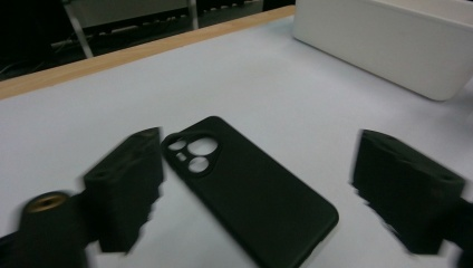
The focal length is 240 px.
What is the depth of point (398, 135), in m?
0.267
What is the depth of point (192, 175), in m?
0.210
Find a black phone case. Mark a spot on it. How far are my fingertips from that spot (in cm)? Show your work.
Where the fingertips would meet: pixel (257, 150), depth ≈ 11.4 cm
Black phone case: pixel (245, 189), depth ≈ 20.4 cm
Forward = object depth - fingertip depth = 20.4 - 11.4 = 9.0 cm
Right of the fingertips ≈ -0.2 cm
Down from the fingertips ≈ 3.9 cm
Straight-line distance = √(forward² + right² + down²) = √(9.0² + (-0.2)² + 3.9²) = 9.8 cm
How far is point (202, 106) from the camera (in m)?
0.298
